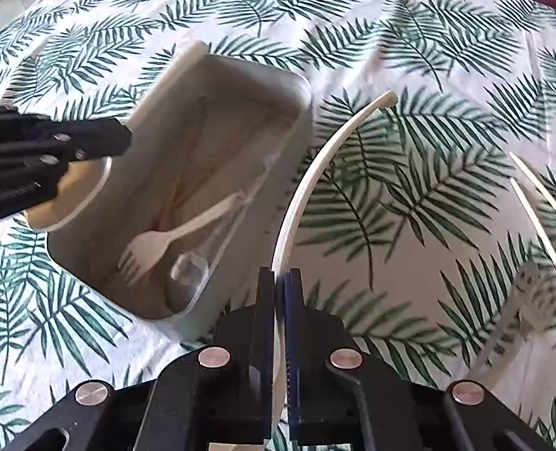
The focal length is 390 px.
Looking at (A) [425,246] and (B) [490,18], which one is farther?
(B) [490,18]

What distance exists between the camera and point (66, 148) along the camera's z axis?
0.161 m

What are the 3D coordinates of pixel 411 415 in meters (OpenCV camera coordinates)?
(0.025, 0.037, 0.065)

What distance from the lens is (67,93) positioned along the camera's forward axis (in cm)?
37.9

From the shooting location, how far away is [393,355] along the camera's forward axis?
23.3 centimetres

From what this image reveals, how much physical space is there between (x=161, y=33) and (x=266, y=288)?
0.415 metres

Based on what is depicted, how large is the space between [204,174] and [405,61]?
234 mm

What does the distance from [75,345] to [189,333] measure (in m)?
0.096

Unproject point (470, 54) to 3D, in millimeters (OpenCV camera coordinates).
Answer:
(213, -183, 361)

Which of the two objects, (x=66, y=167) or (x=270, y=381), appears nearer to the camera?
(x=270, y=381)

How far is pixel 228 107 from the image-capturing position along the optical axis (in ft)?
1.107

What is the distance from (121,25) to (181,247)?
1.151ft

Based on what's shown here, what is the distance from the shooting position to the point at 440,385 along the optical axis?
0.721 ft

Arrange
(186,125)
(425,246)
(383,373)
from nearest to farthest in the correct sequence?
(383,373), (425,246), (186,125)

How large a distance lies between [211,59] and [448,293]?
0.259 meters

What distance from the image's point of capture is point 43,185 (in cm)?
13.8

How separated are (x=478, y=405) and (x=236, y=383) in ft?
0.165

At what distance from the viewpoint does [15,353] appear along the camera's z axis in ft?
0.799

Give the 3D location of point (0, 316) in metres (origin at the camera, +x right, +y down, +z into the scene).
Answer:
(-0.228, 0.082, 0.258)

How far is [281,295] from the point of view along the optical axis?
4.60 inches

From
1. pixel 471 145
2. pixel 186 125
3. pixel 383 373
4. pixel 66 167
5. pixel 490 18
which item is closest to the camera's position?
pixel 383 373

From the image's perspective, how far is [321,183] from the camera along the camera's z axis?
29.8 cm

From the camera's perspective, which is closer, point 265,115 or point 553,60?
point 265,115
